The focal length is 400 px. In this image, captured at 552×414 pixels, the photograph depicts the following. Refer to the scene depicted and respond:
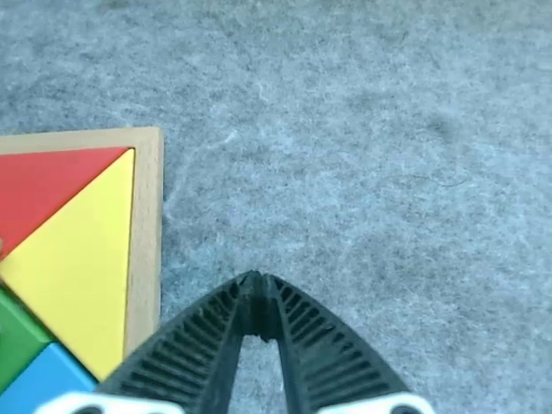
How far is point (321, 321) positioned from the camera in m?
0.100

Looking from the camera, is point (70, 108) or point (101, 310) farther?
point (70, 108)

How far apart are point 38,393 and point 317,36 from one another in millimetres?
191

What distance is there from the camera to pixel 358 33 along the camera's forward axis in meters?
0.204

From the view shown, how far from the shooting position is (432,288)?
15.4 centimetres

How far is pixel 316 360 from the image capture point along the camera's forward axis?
0.088 m

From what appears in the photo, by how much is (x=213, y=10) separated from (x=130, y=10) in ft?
0.139

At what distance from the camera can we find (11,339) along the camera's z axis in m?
0.138

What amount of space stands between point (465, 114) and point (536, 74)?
4.8cm

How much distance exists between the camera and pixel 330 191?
0.169m

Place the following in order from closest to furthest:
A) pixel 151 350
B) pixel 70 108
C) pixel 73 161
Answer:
pixel 151 350, pixel 73 161, pixel 70 108

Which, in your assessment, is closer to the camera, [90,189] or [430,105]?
[90,189]

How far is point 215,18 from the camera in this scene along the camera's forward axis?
20.7cm

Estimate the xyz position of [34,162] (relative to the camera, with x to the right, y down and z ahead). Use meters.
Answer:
(-0.097, -0.018, 0.164)

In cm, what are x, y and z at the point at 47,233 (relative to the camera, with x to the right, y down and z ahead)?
(-8.6, 1.0, 15.3)

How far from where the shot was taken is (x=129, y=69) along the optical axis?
0.635 feet

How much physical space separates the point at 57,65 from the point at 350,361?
190 mm

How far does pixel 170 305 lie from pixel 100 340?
0.025 m

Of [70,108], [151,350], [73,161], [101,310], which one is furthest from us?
[70,108]

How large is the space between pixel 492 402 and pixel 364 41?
0.169 meters

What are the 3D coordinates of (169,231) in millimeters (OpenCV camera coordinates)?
(-43, 10, 162)

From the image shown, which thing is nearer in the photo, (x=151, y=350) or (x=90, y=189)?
(x=151, y=350)

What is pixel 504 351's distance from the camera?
0.480ft
